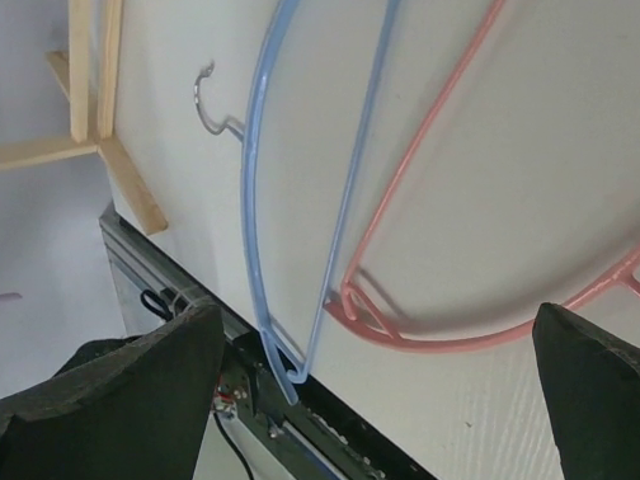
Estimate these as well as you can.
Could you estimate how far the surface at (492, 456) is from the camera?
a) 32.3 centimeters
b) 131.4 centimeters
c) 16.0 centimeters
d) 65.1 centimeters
a)
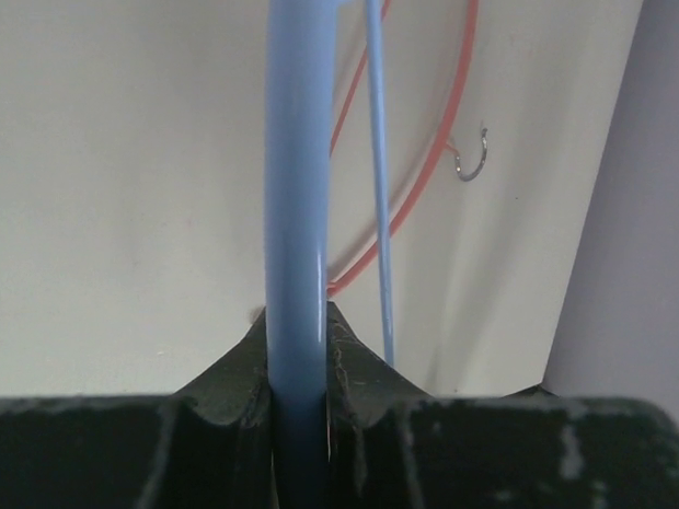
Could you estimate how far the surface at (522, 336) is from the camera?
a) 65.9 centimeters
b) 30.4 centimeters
a)
